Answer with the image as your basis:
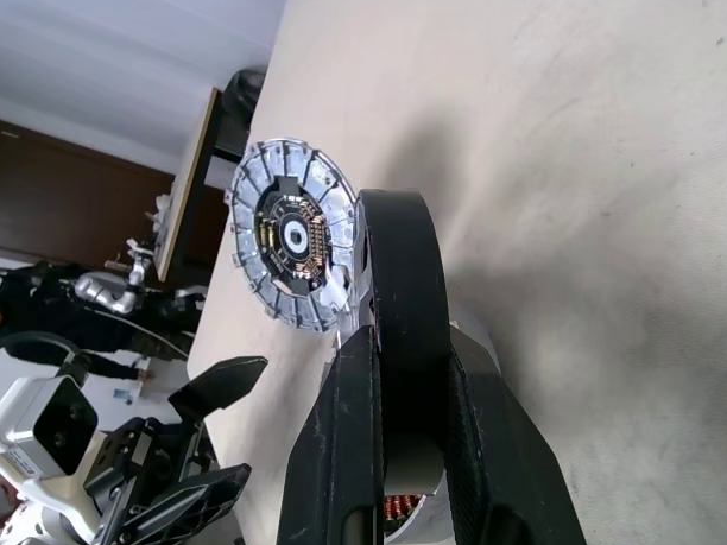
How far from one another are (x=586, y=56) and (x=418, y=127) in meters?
0.10

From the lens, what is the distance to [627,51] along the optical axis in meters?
0.15

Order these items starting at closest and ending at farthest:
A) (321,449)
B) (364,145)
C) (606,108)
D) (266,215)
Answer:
(321,449)
(606,108)
(266,215)
(364,145)

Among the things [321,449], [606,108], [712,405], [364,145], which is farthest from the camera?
[364,145]

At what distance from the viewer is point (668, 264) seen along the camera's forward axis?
0.405 feet

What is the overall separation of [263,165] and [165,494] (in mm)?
157

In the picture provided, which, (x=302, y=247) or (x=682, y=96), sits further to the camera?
(x=302, y=247)

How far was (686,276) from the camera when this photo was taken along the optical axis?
119 mm

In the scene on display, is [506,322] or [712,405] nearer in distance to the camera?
[712,405]

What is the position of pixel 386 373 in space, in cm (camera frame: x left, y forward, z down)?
(-0.4, 7.9, 1.7)

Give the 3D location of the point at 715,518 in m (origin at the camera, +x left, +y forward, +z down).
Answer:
(-0.076, 0.102, 0.053)

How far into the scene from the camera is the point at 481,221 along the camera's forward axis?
0.629ft

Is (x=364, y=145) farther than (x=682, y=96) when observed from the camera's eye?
Yes

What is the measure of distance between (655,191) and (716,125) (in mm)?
21

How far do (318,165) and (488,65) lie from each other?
98 millimetres

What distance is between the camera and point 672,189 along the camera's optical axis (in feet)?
0.42

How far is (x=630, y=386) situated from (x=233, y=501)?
6.72 inches

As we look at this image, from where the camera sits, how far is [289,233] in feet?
0.68

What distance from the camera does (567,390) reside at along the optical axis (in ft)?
0.46

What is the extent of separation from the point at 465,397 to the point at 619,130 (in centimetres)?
11.7

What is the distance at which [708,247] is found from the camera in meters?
0.12

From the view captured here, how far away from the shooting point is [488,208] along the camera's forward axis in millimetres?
190

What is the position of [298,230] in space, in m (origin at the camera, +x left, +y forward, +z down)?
(0.028, 0.202, -0.018)
